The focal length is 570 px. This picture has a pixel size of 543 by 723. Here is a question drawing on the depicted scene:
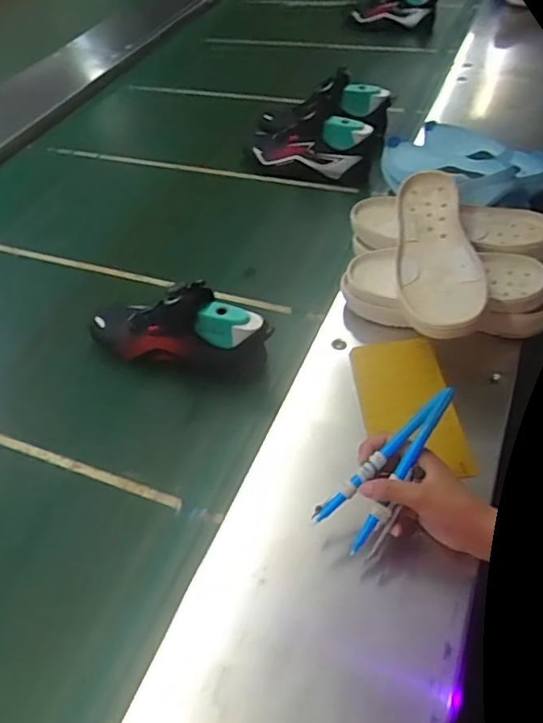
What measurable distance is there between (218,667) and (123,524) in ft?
0.643

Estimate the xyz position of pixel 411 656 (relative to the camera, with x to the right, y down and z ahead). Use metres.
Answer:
(0.114, 0.240, 0.464)

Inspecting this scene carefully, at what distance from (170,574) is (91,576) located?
0.283 feet

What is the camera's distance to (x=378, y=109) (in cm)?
102.2

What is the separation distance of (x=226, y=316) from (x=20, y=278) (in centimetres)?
40.0

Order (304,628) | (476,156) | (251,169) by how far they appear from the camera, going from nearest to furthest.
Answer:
(304,628)
(476,156)
(251,169)

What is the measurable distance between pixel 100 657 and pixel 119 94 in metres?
1.212

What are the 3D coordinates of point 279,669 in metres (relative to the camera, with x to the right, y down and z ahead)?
(0.007, 0.251, 0.464)

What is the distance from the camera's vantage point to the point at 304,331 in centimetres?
73.6

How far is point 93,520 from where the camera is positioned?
0.615 m

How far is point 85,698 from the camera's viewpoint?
50.9cm

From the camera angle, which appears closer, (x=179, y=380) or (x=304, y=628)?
(x=304, y=628)

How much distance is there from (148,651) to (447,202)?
1.966 ft

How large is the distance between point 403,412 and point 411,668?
26.0cm

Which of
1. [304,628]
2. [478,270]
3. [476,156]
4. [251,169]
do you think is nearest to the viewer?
[304,628]

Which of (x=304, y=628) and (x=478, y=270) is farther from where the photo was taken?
(x=478, y=270)

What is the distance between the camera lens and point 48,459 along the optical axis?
2.158 feet

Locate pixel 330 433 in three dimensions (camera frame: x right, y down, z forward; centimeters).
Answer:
(6.5, 7.9, 62.5)

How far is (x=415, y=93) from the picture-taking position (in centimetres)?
139.6

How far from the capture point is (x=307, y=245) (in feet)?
3.241

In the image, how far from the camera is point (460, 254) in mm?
659

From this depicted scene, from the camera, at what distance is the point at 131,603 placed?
1.832 ft

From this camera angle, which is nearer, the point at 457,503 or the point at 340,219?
the point at 457,503
